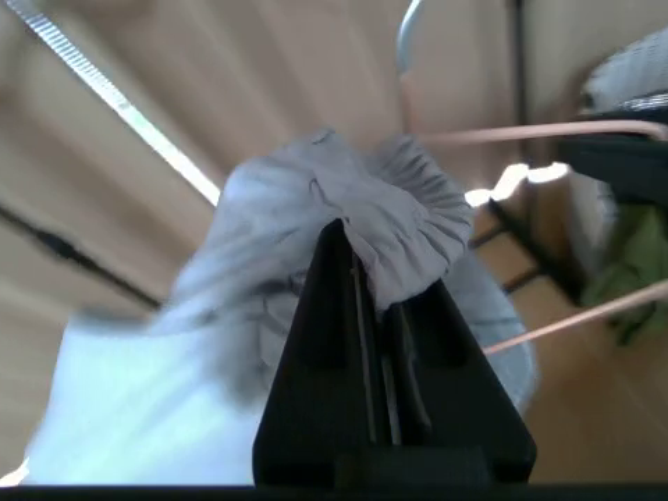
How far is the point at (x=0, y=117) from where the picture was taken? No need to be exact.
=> 65 cm.
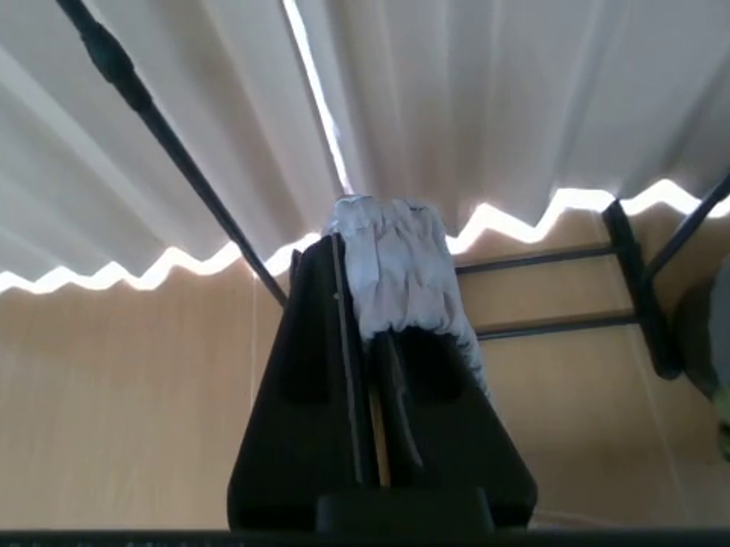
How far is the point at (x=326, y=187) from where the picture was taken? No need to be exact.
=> 101 cm.
